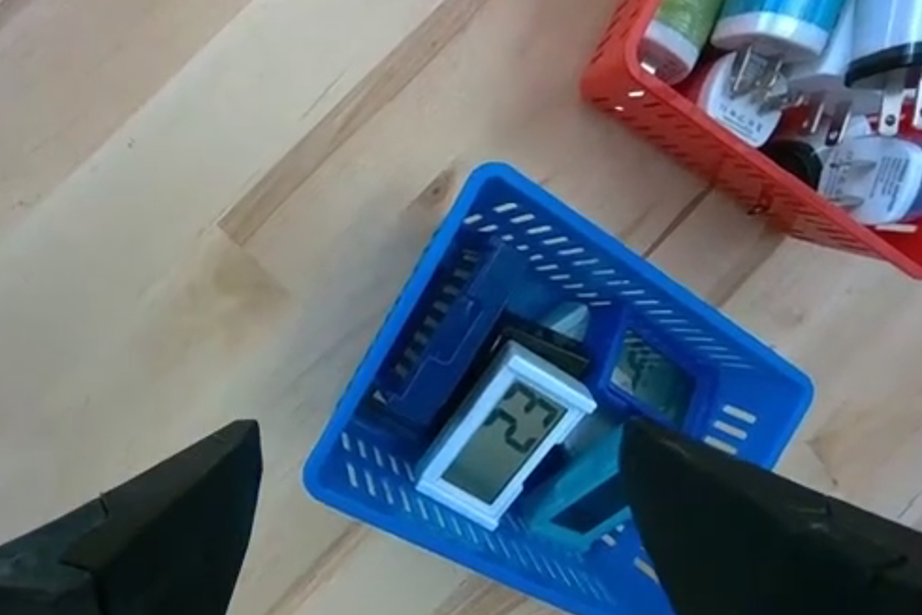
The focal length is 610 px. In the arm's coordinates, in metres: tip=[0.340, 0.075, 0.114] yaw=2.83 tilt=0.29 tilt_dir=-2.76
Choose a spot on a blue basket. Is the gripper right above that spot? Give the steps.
Blue basket: at (753, 394)
Where the gripper would land: (369, 364)
Error right in the picture: about 0.152 m
Error up in the picture: about -0.021 m
Picture right, in the arm's axes = (cos(yaw), sin(yaw)) = (cos(2.83), sin(2.83)) = (-0.952, 0.307)
Picture up, in the arm's axes = (-sin(yaw), cos(yaw)) = (-0.307, -0.952)
Move = error right * picture right + error up * picture up = 0.152 * (-0.952, 0.307) + (-0.021) * (-0.307, -0.952) = (-0.138, 0.067) m
Target = tip + move = (0.340, 0.075) + (-0.138, 0.067) = (0.202, 0.142) m
Distance to move = sqrt((-0.138)^2 + 0.067^2) = 0.153 m
Lined up (within 0.02 m)? 0.153 >= 0.02, so no
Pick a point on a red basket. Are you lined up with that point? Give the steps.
Red basket: at (619, 87)
Where the gripper would land: (369, 364)
Error right in the picture: about 0.093 m
Error up in the picture: about 0.088 m
Picture right, in the arm's axes = (cos(yaw), sin(yaw)) = (cos(2.83), sin(2.83)) = (-0.952, 0.307)
Picture up, in the arm's axes = (-sin(yaw), cos(yaw)) = (-0.307, -0.952)
Move = error right * picture right + error up * picture up = 0.093 * (-0.952, 0.307) + 0.088 * (-0.307, -0.952) = (-0.116, -0.055) m
Target = tip + move = (0.340, 0.075) + (-0.116, -0.055) = (0.224, 0.020) m
Distance to move = sqrt((-0.116)^2 + (-0.055)^2) = 0.128 m
Lined up (within 0.02 m)? 0.128 >= 0.02, so no
